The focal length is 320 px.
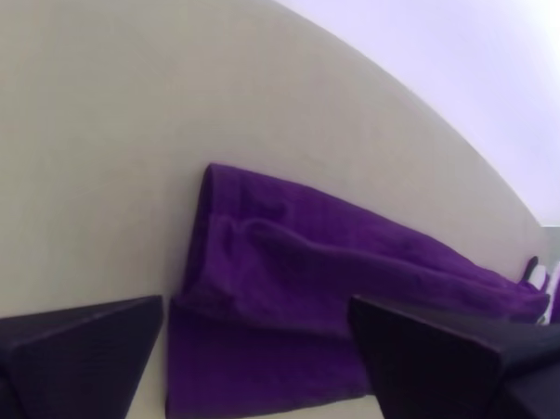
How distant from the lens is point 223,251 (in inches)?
8.62

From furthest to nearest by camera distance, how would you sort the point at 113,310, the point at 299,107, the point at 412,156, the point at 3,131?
the point at 412,156
the point at 299,107
the point at 3,131
the point at 113,310

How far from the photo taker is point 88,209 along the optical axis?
0.186 m

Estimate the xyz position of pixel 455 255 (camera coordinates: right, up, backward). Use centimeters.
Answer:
(22.5, -5.6, -36.2)

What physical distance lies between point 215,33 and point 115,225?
0.173 meters

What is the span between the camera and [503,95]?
0.430 metres

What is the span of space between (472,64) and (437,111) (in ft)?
0.368

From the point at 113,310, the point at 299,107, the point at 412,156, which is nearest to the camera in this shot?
the point at 113,310

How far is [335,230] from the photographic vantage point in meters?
0.267

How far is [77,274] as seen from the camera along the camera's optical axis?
18.0cm

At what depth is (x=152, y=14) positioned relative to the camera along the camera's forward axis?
0.208 meters

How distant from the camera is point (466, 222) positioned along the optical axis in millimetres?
406

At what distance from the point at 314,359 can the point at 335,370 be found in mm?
29

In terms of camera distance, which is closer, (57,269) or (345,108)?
(57,269)

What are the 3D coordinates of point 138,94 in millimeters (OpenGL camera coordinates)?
(-100, 85, -204)

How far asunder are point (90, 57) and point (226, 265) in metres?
0.186

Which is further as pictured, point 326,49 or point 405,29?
point 405,29

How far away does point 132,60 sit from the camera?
20.2 centimetres

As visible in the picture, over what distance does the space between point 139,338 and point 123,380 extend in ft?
0.045

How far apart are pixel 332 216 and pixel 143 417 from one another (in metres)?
0.227

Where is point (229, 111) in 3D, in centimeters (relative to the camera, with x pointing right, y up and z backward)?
(-3.8, 7.6, -23.9)

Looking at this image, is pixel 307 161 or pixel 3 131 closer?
pixel 3 131

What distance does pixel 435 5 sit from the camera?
0.320 meters
